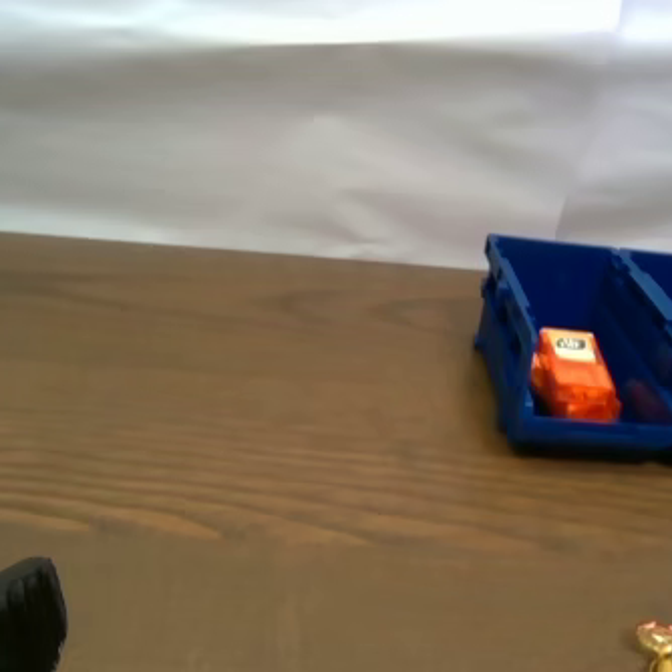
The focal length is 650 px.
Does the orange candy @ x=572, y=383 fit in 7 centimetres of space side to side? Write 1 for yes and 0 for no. 1
